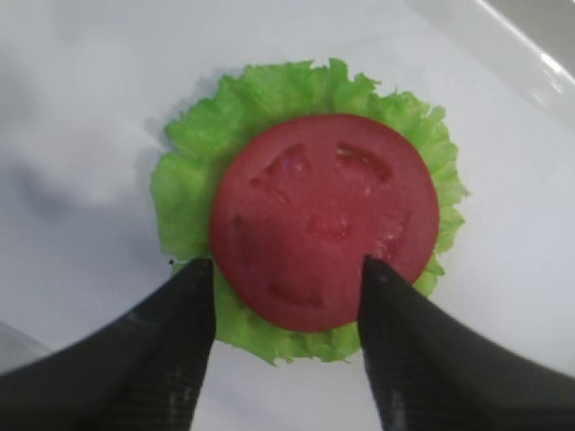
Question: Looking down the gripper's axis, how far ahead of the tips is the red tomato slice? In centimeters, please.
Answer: 4 centimetres

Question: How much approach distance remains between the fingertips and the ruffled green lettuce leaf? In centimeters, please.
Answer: 6 centimetres

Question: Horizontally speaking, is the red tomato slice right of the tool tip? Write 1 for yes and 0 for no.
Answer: 1

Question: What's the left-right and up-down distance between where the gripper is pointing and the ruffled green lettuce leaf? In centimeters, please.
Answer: 1 centimetre to the left, 4 centimetres up

